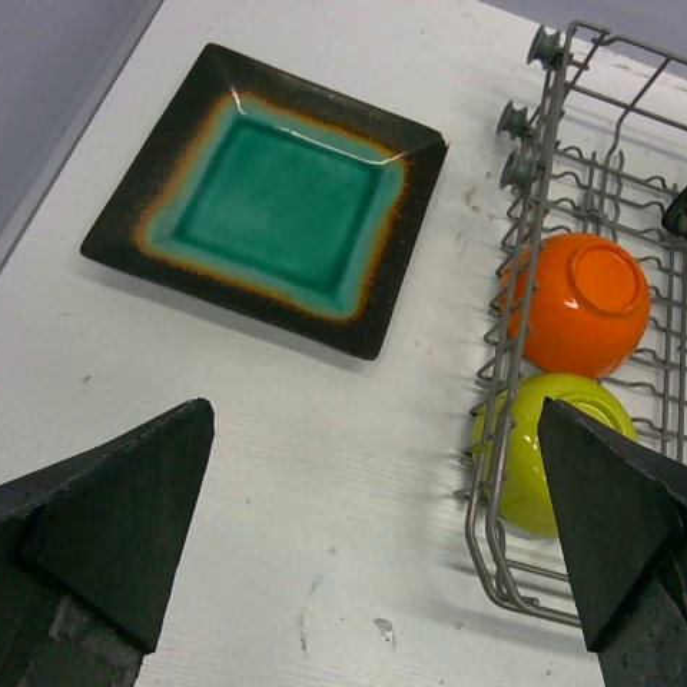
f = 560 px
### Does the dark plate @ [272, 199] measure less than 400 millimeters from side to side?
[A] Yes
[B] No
A

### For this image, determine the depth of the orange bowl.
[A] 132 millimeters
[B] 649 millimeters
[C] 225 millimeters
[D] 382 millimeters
D

